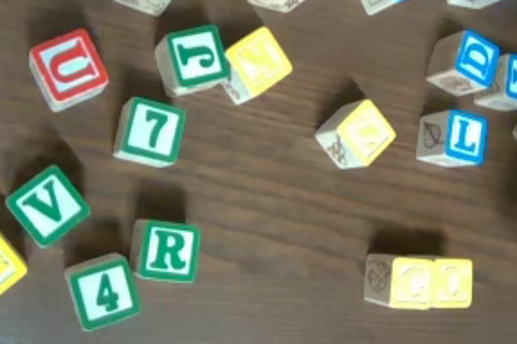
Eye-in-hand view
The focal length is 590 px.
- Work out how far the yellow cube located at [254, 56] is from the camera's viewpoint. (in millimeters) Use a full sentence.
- Measured from the camera, the yellow cube located at [254, 56] is 326 mm away.
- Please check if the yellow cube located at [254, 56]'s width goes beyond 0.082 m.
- no
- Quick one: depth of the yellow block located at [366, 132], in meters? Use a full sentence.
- The yellow block located at [366, 132] lies at roughly 0.35 m from the camera.
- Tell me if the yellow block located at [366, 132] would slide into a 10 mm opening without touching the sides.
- no
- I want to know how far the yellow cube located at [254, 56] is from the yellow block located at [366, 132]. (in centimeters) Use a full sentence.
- Taking depth into account, the yellow cube located at [254, 56] and the yellow block located at [366, 132] are 8 cm apart.
